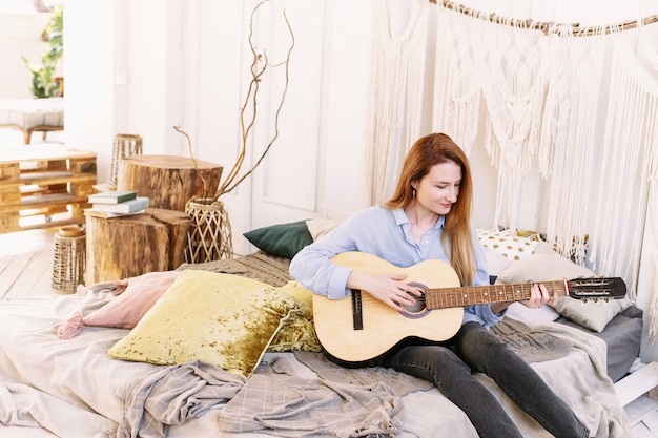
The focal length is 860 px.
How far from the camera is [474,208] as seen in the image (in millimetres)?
3850

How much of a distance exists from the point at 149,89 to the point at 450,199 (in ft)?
10.2

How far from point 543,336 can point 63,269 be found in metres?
2.50

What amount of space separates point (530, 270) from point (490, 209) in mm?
662

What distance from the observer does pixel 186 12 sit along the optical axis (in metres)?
5.09

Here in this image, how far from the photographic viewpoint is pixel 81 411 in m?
2.33

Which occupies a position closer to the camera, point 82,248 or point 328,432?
point 328,432

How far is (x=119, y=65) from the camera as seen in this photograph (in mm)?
5312

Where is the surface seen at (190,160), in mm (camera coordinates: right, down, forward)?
(-691, -294, 4297)

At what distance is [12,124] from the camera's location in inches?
271

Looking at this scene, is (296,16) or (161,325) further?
(296,16)

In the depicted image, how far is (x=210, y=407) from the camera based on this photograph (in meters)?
2.20

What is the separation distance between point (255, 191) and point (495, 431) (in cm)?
287

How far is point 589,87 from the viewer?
3352mm

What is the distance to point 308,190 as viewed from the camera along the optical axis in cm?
452

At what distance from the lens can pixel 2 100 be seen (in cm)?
820

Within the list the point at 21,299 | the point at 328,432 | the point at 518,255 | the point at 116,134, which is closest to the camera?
the point at 328,432

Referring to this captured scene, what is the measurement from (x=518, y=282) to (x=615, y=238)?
48 cm

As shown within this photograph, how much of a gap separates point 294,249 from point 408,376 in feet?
4.21

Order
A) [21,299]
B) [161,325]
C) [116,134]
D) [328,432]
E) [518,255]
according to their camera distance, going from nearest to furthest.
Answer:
[328,432], [161,325], [518,255], [21,299], [116,134]

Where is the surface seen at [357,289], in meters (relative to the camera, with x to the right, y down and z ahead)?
(0.09, 0.21, 2.55)

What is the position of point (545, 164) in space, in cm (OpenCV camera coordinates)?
(87, -22, 347)

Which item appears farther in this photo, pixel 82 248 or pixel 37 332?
pixel 82 248
